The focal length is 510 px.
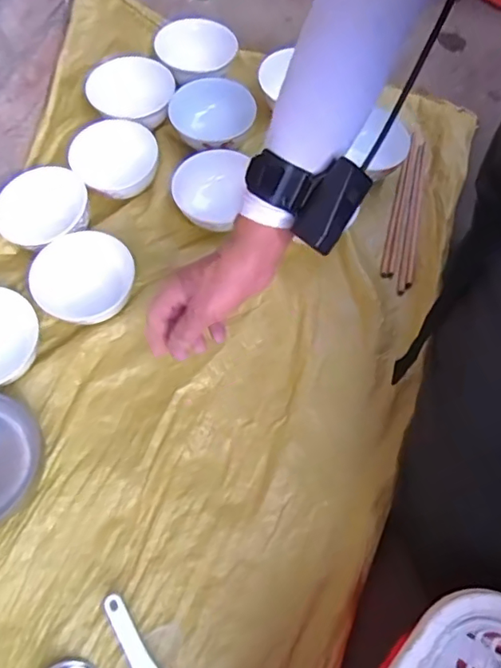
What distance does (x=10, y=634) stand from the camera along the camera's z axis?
49.1 cm

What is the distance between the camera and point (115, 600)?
1.591ft

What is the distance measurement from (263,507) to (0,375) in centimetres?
31.2

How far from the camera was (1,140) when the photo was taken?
2.127 ft

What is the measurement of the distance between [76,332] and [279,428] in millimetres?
265

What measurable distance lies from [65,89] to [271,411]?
1.646ft

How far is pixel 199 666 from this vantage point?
18.59 inches

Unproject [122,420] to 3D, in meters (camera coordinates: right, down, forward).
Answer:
(-0.138, 0.097, 0.576)

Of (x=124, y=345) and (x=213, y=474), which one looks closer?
(x=213, y=474)

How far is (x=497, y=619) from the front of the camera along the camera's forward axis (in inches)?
13.96

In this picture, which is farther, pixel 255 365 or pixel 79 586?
pixel 255 365

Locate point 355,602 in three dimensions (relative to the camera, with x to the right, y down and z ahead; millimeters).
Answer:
(102, 258, 480)

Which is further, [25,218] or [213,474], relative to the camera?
[25,218]

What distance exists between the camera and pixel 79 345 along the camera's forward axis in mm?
605

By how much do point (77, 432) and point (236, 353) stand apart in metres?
0.192

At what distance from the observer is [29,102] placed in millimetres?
669

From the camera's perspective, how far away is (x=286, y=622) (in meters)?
0.479

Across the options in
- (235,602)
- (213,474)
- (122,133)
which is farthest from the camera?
(122,133)

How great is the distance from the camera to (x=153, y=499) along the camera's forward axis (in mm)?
539

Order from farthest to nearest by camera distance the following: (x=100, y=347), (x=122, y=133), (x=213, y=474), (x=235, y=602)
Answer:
(x=122, y=133), (x=100, y=347), (x=213, y=474), (x=235, y=602)

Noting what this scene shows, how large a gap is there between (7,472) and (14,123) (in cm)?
41.8

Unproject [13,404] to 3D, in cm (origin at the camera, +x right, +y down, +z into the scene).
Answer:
(-24.0, 7.3, 54.7)

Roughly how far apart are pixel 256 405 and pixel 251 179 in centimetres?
26.0
